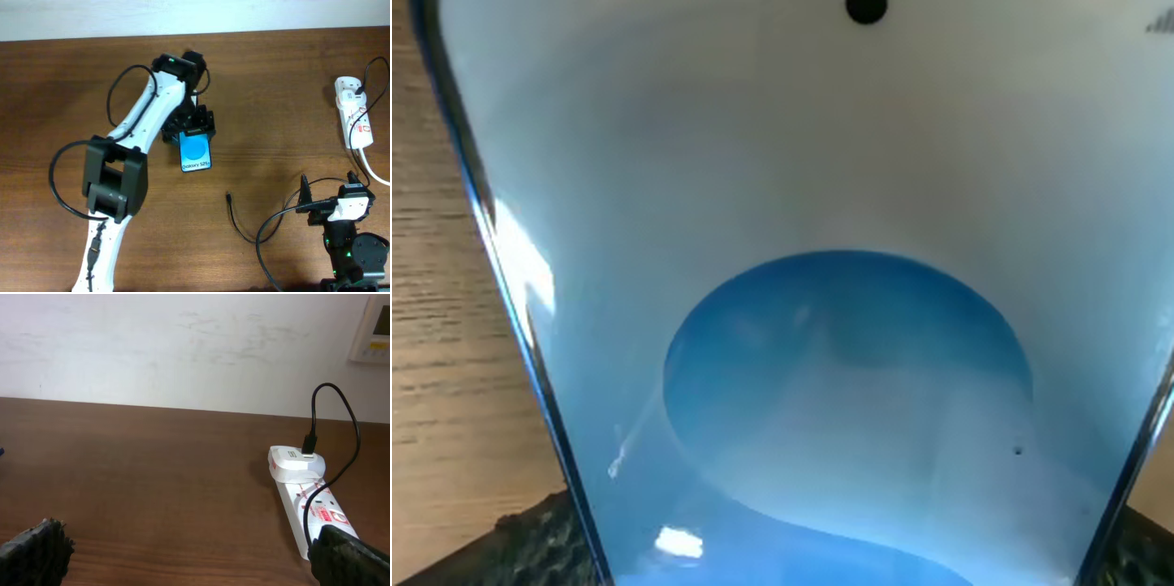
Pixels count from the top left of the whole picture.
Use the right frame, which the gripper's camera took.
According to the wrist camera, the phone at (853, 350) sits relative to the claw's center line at 1.5 inches up.
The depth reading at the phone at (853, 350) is 2.8 inches.
